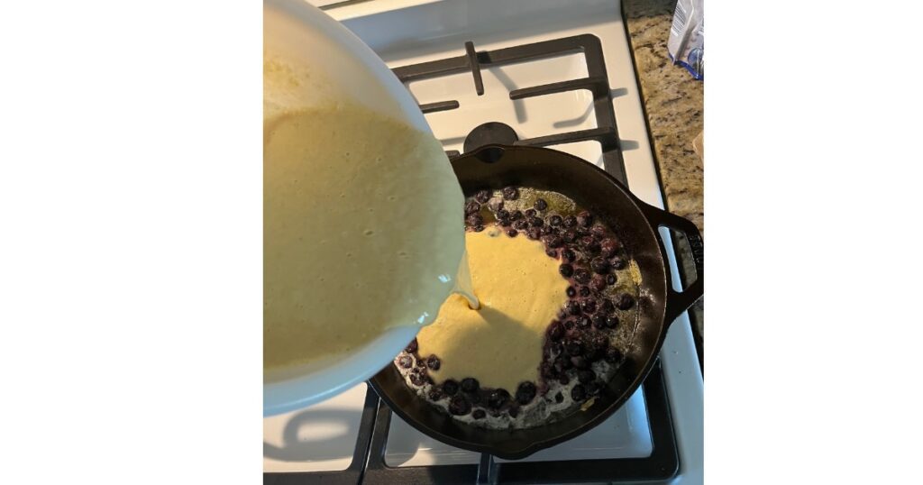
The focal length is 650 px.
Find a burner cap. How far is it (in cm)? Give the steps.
Position in the image: (489, 136)
Endpoints: (464, 141), (514, 132)
Size in the image = sqrt((514 - 464)^2 + (141 - 132)^2) = 51 px
Actual size ≈ 6.3 cm
Distance from the camera = focal length * actual size / size in the image = 650 * 6.3 / 51 = 80.3 cm
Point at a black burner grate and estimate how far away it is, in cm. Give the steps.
Position in the image: (529, 54)
Endpoints: (392, 69), (614, 112)
Size in the image = sqrt((614 - 392)^2 + (112 - 69)^2) = 226 px
Actual size ≈ 27.9 cm
Distance from the camera = focal length * actual size / size in the image = 650 * 27.9 / 226 = 80.2 cm
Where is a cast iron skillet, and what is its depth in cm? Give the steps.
Position in the image: (637, 248)
Endpoints: (490, 452), (620, 184)
Size in the image = sqrt((620 - 490)^2 + (452 - 184)^2) = 298 px
Actual size ≈ 30.0 cm
Distance from the camera = focal length * actual size / size in the image = 650 * 30.0 / 298 = 65.4 cm
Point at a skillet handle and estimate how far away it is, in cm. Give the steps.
Position in the image: (698, 260)
Endpoints: (669, 213), (688, 308)
Size in the image = sqrt((688 - 669)^2 + (308 - 213)^2) = 97 px
Actual size ≈ 9.0 cm
Distance from the camera = focal length * actual size / size in the image = 650 * 9.0 / 97 = 60.3 cm
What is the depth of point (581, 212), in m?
0.74
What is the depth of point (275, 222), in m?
0.45
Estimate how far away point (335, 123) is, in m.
0.48
